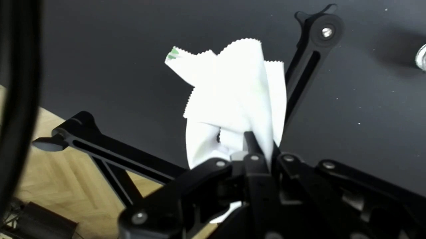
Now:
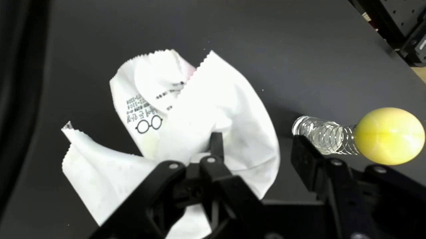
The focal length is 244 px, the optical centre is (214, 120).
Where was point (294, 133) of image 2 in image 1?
[418, 61]
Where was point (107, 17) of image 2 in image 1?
out of view
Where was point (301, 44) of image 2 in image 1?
out of view
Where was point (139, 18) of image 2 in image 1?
out of view
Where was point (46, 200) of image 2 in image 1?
[176, 110]
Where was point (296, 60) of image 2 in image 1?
out of view
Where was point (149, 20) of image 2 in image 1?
out of view
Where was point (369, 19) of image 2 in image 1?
out of view
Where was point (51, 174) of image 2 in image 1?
[179, 90]
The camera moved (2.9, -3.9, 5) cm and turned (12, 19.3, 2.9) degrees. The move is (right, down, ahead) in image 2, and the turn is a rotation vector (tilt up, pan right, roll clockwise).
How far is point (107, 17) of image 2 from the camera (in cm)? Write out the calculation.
Match in image 1: out of view, so can't triangulate
Depth ≈ 34.1 cm
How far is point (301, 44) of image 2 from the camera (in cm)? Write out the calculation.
Match in image 1: out of view, so can't triangulate
Depth ≈ 41.9 cm
